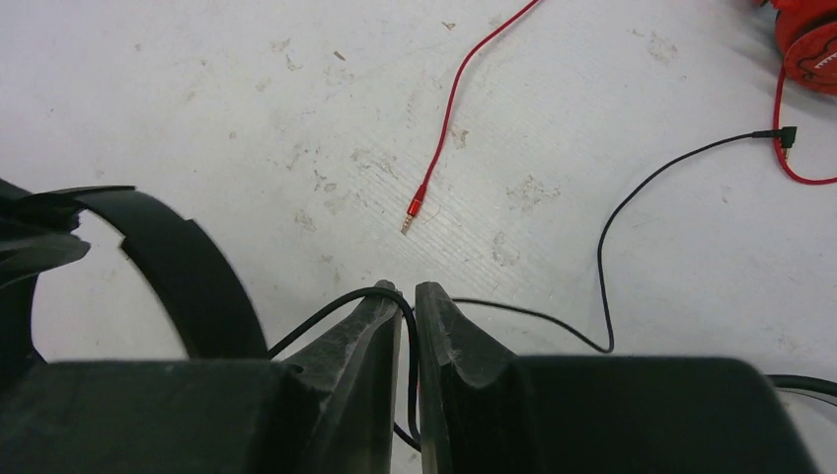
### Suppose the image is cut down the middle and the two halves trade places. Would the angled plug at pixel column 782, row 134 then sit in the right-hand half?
No.

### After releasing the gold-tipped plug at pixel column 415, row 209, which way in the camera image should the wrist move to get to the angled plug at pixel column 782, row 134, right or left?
Right.

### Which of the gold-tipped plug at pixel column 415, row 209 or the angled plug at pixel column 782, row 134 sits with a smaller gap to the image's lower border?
The gold-tipped plug.

